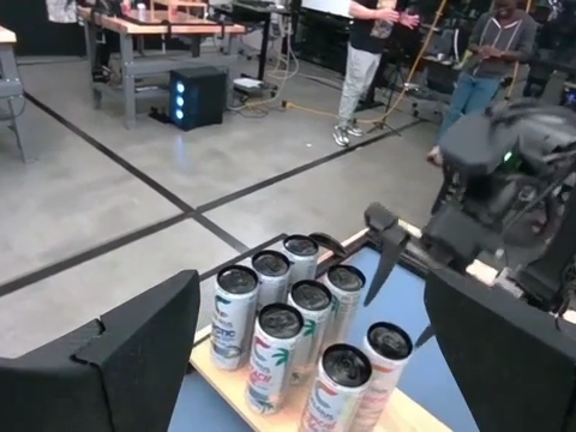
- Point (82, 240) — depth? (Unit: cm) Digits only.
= 202.7
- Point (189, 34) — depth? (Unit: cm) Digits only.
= 299.5
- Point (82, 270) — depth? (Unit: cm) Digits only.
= 184.8
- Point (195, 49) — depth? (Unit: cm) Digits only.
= 335.9
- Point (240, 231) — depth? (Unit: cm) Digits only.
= 226.2
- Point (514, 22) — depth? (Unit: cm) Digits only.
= 307.4
